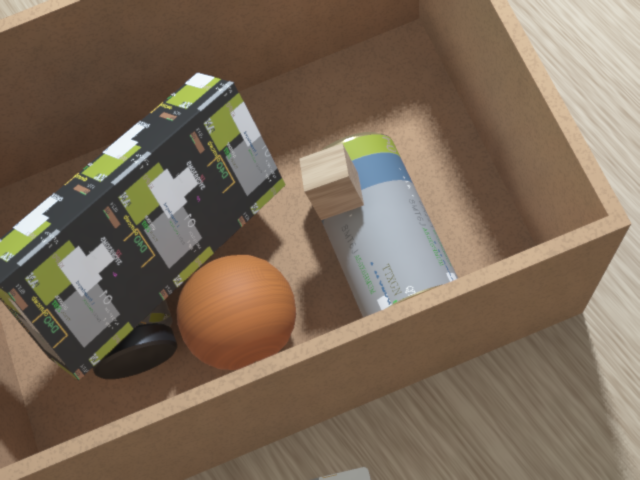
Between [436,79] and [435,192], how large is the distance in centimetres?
8.9

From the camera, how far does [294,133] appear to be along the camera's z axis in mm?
723

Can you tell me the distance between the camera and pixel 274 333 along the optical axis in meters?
0.616

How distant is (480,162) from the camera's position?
700 mm

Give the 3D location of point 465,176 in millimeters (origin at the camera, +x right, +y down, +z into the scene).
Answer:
(103, -45, 698)

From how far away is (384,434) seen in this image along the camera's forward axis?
0.646 m

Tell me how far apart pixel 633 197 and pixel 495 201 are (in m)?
0.094

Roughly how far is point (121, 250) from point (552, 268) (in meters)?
0.250

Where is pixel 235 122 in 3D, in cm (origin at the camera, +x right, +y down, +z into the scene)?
(-5.3, -7.4, 62.0)

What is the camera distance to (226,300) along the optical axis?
1.982 ft

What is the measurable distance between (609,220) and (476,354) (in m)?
0.175

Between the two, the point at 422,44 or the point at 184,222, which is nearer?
the point at 184,222

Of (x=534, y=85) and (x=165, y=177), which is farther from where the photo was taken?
(x=165, y=177)

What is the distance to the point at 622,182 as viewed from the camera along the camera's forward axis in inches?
27.05

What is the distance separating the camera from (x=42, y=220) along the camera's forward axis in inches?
22.56

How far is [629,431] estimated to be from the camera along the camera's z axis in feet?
2.070
